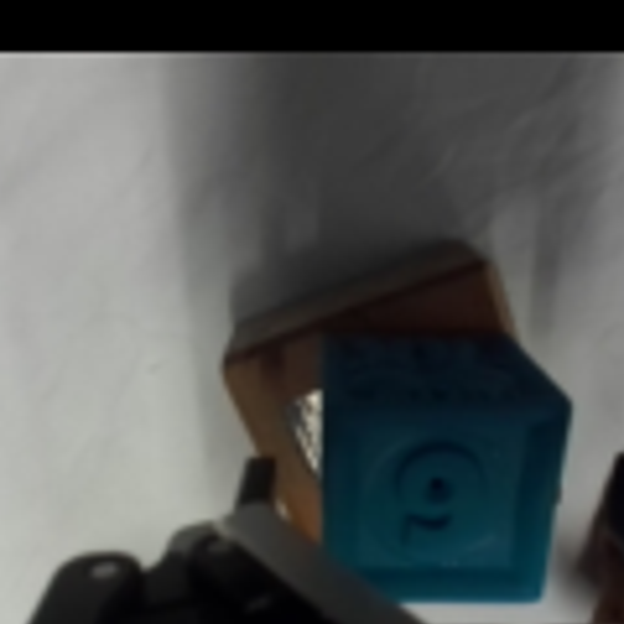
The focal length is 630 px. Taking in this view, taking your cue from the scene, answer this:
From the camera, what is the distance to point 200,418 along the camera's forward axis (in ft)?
0.764

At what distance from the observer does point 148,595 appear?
9.7cm

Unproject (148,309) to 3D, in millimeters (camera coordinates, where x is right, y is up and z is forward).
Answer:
(-57, 0, 223)

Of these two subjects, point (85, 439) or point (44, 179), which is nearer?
point (44, 179)

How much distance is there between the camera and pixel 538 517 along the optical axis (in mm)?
147

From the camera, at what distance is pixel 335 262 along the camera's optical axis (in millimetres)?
218

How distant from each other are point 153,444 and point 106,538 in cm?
4.8

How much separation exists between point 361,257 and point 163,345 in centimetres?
7.7

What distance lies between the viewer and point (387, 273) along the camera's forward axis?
0.211 m

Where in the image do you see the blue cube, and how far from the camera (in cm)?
[444,481], 14.6 cm

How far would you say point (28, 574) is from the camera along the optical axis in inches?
9.89

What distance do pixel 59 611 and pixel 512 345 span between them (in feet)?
0.437

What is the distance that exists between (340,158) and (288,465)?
0.100 metres

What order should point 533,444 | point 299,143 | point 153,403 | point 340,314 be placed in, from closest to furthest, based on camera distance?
point 533,444 → point 340,314 → point 299,143 → point 153,403

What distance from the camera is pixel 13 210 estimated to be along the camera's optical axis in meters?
0.215

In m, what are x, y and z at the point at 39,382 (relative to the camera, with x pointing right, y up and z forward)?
(-0.100, -0.026, 0.230)

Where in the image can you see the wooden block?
[371, 309]

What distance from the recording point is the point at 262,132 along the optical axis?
8.19 inches

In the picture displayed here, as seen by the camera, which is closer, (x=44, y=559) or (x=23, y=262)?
(x=23, y=262)
